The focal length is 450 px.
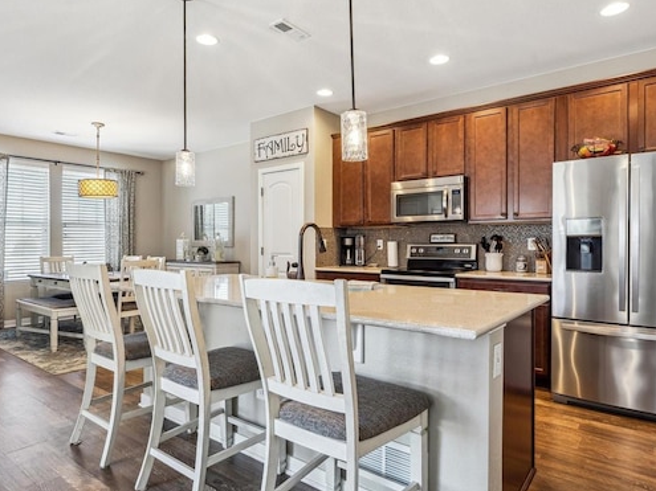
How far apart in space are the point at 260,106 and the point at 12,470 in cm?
374

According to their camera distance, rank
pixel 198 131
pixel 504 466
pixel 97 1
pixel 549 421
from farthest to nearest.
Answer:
pixel 198 131 > pixel 549 421 > pixel 97 1 > pixel 504 466

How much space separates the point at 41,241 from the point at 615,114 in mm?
6899

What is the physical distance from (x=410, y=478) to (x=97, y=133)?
5.71m

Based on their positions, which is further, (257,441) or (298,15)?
(298,15)

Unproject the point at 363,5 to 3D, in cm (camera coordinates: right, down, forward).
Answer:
(22, -148, 271)

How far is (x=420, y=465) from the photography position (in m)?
1.73

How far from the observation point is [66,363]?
4231mm

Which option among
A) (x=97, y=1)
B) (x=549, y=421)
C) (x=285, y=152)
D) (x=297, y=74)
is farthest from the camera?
(x=285, y=152)

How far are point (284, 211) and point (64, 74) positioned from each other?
8.06ft

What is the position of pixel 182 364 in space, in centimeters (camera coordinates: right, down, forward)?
(-65, 53, 198)

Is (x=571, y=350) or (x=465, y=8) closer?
(x=465, y=8)

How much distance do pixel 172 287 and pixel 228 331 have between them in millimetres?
736

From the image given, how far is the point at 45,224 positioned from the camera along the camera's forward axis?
6.20m

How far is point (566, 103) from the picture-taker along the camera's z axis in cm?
368

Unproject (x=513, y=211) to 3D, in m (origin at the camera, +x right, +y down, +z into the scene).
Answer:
(1.62, -0.30, 3.95)

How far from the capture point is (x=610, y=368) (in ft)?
10.3

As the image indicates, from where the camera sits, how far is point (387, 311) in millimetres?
1771

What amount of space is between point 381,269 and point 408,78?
185cm

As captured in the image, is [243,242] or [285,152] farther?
[243,242]

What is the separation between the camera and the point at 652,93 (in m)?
3.31

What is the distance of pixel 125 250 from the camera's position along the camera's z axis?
23.1ft

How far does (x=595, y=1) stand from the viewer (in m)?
2.71
